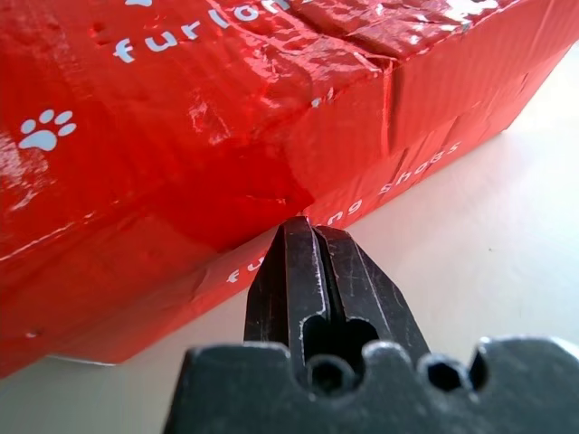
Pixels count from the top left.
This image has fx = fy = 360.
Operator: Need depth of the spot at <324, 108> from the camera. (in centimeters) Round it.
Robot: 8 centimeters
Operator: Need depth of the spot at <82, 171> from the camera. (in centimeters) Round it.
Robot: 7 centimeters
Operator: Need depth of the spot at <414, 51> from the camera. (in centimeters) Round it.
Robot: 8 centimeters
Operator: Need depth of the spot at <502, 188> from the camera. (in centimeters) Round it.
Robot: 16 centimeters
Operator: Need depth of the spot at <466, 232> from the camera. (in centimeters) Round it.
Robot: 15 centimeters
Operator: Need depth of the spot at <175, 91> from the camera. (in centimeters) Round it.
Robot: 8 centimeters
